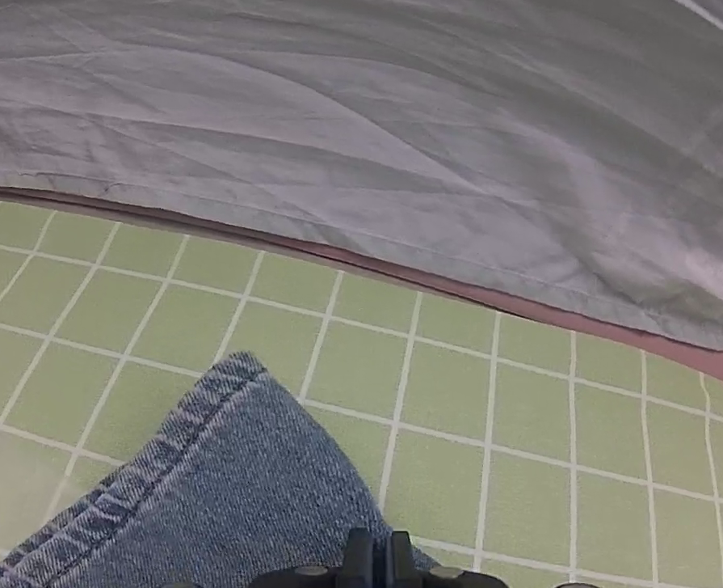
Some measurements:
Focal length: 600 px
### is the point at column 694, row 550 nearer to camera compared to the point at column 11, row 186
Yep

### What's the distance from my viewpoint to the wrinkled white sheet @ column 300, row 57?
Approx. 26.0 cm

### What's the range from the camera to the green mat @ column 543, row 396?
Approx. 25.4 cm

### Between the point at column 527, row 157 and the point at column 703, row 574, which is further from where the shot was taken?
The point at column 527, row 157

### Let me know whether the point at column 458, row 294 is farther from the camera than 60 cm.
Nope

